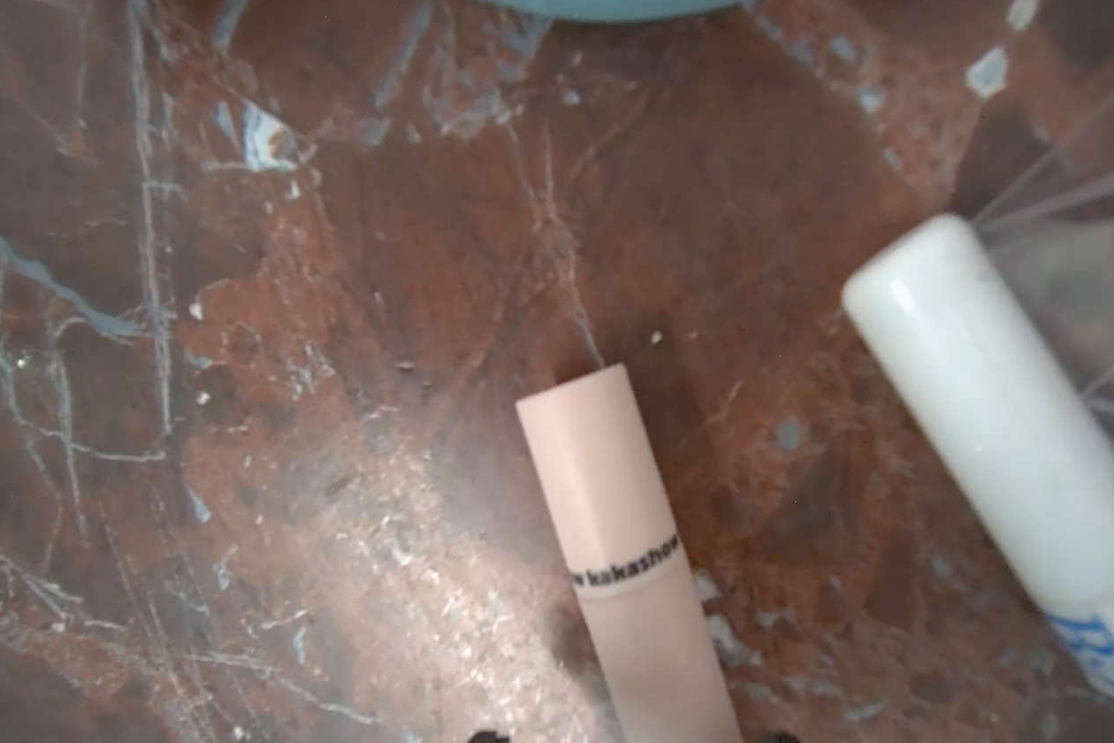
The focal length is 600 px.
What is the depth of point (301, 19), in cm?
10.3
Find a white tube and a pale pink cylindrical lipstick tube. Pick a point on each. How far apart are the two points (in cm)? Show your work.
White tube: at (958, 348), depth ≈ 7.9 cm
Pale pink cylindrical lipstick tube: at (581, 421), depth ≈ 9.0 cm
Gap across the image ≈ 5.2 cm
Depth gap = 9.0 - 7.9 = 1.1 cm
Total distance = √(gap across the image² + depth gap²) = √(5.2² + 1.1²) = 5.3 cm
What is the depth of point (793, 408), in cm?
10.0
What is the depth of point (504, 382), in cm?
10.7
